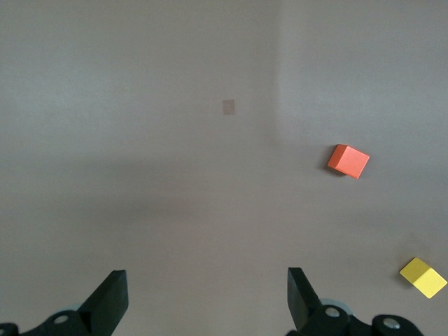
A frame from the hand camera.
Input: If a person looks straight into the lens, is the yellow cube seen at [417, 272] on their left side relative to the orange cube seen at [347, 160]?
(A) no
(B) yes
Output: B
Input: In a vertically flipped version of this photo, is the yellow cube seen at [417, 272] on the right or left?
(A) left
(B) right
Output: B
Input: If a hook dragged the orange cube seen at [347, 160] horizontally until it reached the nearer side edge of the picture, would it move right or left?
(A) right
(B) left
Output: A
